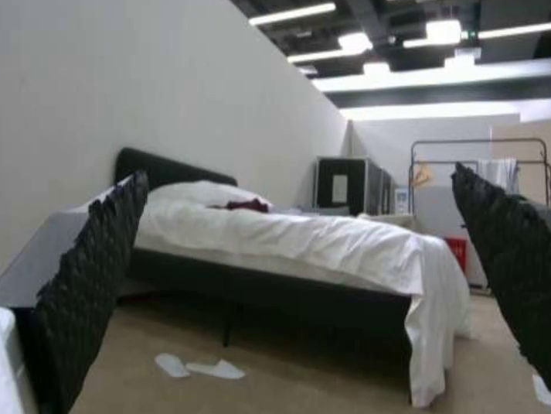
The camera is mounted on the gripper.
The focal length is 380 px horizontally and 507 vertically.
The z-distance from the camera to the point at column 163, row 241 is 2.25m.
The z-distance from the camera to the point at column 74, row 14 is 2.23m.
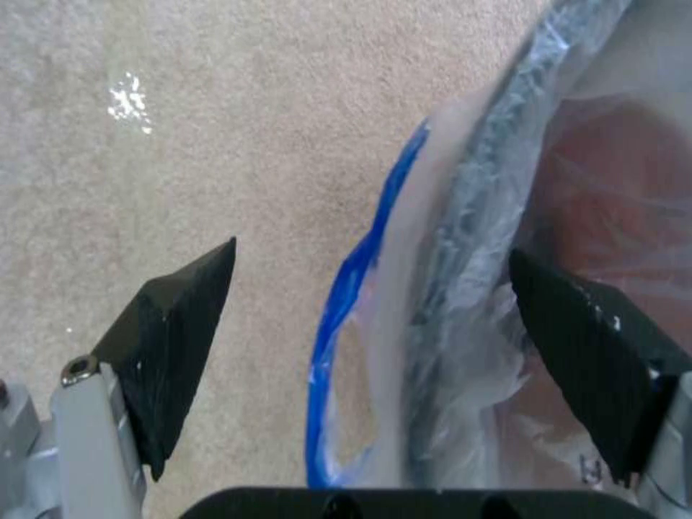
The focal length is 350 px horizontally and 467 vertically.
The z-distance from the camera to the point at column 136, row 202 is 0.34m.
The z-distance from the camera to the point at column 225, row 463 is 0.35m.
